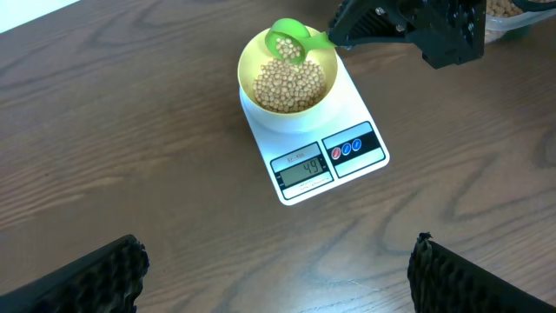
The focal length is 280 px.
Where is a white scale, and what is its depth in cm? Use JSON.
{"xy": [317, 157], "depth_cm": 36.3}
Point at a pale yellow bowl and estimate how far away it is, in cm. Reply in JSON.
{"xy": [255, 56], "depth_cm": 35.8}
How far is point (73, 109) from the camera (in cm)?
43.6
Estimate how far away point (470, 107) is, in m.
0.38
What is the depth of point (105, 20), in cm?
47.7
